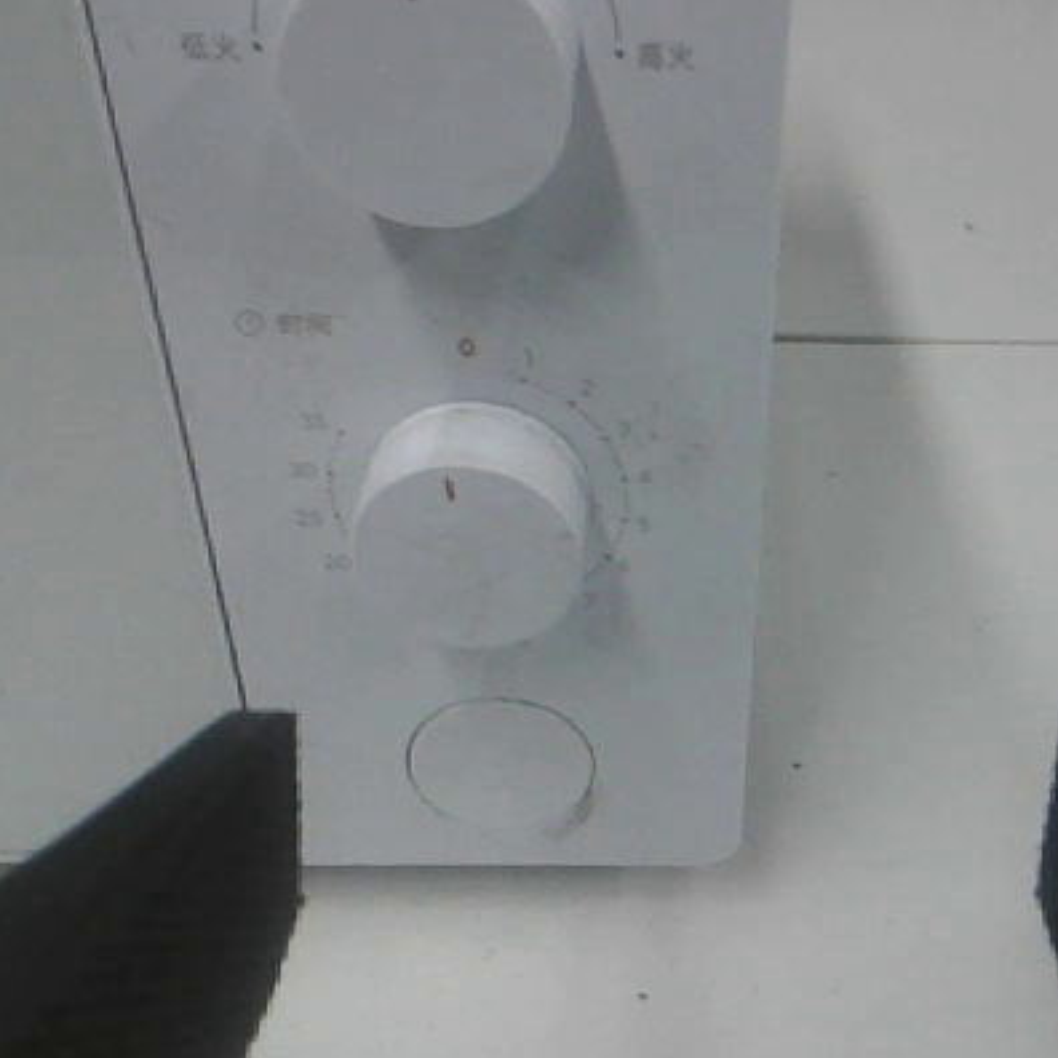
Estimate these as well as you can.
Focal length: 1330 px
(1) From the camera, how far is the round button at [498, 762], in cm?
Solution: Around 25.5 centimetres.
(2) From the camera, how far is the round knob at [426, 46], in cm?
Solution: Around 16.4 centimetres.
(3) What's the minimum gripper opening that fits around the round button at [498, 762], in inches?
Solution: Just about 1.4 inches.
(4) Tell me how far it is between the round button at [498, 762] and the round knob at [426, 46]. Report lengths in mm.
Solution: About 142 millimetres apart.
